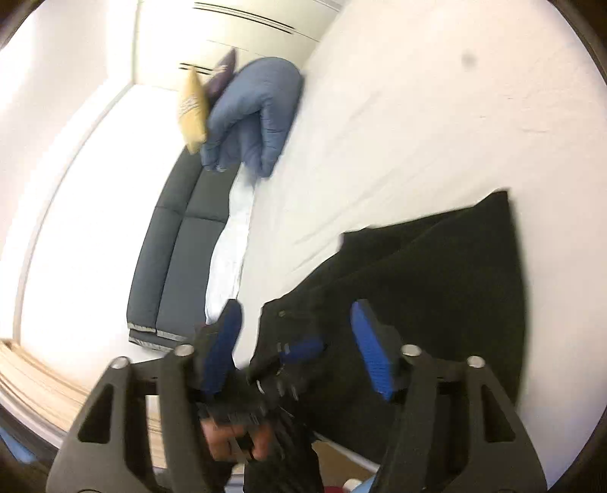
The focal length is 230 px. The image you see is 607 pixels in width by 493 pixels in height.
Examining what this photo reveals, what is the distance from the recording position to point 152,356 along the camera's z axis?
4.113 feet

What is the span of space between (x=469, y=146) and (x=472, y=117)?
4.4 centimetres

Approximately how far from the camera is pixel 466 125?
0.681 ft

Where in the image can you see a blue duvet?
(258, 114)

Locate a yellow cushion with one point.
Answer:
(192,110)

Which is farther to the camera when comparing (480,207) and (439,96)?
(439,96)

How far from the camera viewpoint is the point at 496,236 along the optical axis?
0.510 ft

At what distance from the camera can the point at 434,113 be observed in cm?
26.0

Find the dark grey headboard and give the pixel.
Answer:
(171, 266)

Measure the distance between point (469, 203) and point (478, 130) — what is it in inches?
3.76

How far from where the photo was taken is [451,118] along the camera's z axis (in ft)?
0.76

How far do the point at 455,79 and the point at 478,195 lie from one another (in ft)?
0.64

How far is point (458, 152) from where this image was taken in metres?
0.22

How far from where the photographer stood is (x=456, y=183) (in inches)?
8.70

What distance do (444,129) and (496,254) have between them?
0.626 feet

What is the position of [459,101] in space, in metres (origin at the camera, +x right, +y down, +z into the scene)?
(0.216, -0.202, 0.214)

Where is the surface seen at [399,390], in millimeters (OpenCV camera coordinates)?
(35, 48, 67)

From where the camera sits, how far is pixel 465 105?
206 mm
